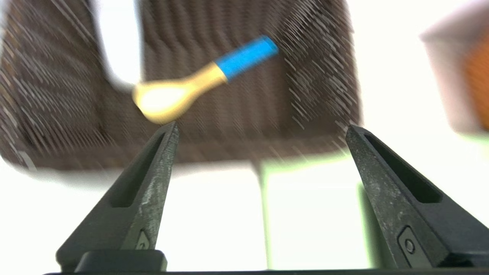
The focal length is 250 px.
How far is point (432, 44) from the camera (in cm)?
39.1
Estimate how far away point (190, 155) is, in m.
0.20
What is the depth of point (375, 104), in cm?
34.8
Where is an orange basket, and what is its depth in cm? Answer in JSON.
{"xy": [477, 76], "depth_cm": 35.0}
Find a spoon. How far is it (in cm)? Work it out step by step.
Location: (183, 92)
Opposite edges: (138, 108), (266, 59)
Span in pixels = sqrt((266 - 138)**2 + (108 - 59)**2) = 137 px
Actual span ~ 17.3 cm
Depth = focal length * actual span / span in pixels = 250 * 17.3 / 137 = 31.6 cm
